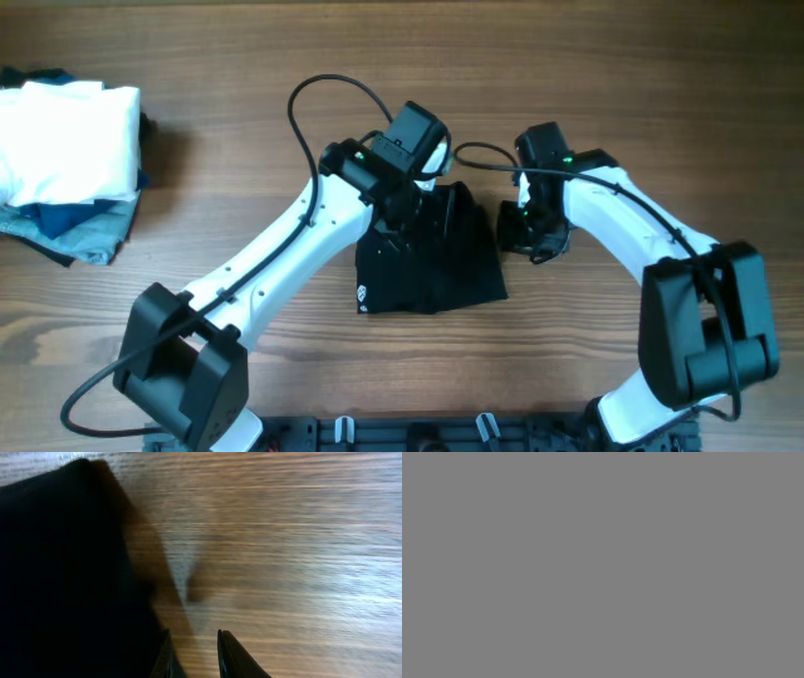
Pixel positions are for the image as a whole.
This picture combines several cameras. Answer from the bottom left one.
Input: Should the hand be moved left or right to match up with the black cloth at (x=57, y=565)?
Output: Left.
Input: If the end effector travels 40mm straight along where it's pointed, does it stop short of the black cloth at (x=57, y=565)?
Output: No.
